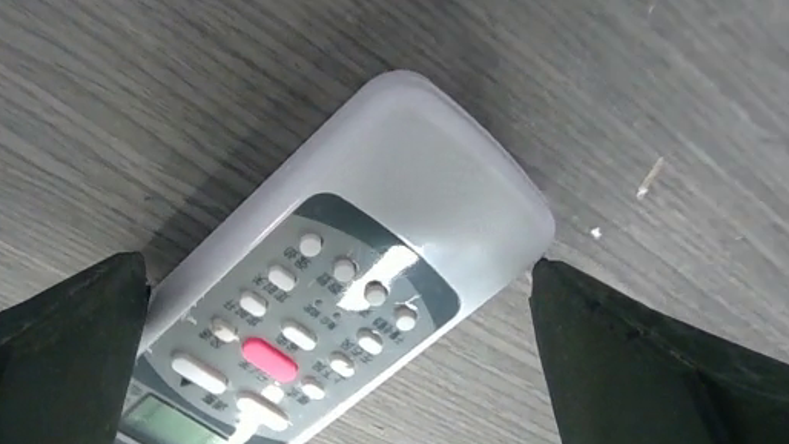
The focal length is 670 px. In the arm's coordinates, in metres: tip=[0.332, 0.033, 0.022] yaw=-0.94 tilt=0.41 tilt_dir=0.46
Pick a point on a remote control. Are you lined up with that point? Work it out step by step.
Remote control: pixel (336, 300)
Where the gripper would land: (334, 274)
Error right in the image ≈ 0.000 m
Error up in the image ≈ -0.001 m
Image right, in the arm's axes = (cos(yaw), sin(yaw)) = (cos(-0.94), sin(-0.94)) = (0.590, -0.808)
Image up, in the arm's axes = (-sin(yaw), cos(yaw)) = (0.808, 0.590)
Move = error right × image right + error up × image up = 0.000 × (0.590, -0.808) + (-0.001) × (0.808, 0.590) = (-0.001, -0.001) m
Target = tip + move = (0.332, 0.033) + (-0.001, -0.001) = (0.331, 0.032) m
Distance to move = √((-0.001)² + (-0.001)²) = 0.001 m
Lined up (within 0.02 m)? 0.001 < 0.02, so yes
